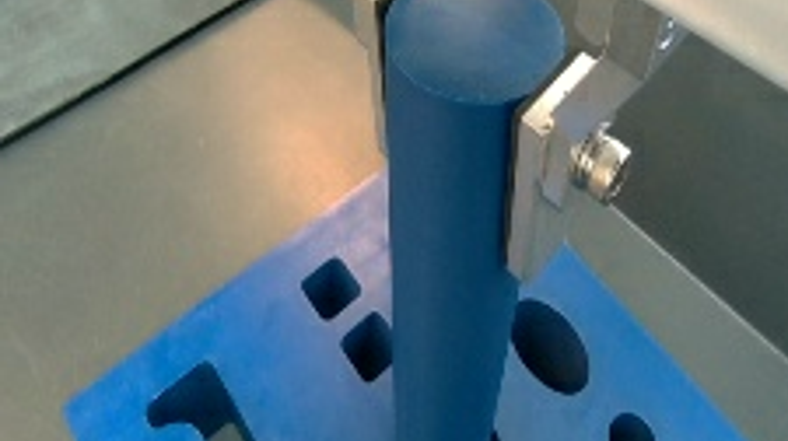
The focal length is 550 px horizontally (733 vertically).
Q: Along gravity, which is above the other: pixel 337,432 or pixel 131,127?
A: pixel 337,432
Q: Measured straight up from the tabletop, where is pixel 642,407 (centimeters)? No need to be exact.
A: ~5 centimetres
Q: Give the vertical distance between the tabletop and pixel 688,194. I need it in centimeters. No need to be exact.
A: ~3 centimetres
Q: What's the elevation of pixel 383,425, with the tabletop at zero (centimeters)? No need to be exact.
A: ~5 centimetres
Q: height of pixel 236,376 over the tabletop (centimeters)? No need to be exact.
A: ~6 centimetres
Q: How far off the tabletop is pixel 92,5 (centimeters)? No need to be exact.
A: ~3 centimetres
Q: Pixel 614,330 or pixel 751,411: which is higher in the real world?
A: pixel 614,330
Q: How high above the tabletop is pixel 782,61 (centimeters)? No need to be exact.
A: ~23 centimetres
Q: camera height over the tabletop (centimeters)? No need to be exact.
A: ~27 centimetres
